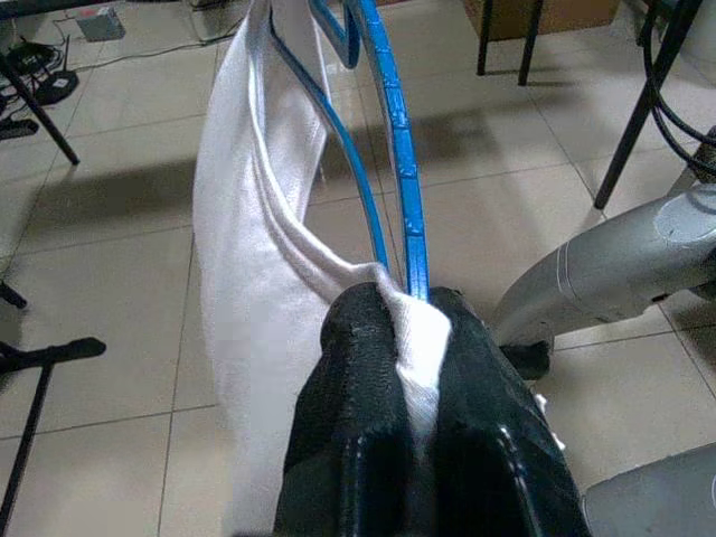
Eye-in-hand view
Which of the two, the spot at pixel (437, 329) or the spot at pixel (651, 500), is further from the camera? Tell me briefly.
It would be the spot at pixel (651, 500).
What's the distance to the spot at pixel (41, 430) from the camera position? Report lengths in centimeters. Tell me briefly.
The depth is 93.6 centimeters.
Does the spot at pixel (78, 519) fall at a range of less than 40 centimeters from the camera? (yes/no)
No.
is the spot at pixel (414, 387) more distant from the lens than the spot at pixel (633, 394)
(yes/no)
No.
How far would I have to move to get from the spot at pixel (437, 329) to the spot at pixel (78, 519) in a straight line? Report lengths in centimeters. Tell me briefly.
Looks like 105.1 centimeters.
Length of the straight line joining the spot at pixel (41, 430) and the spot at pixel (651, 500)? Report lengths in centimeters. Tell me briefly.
It comes to 107.6 centimeters.
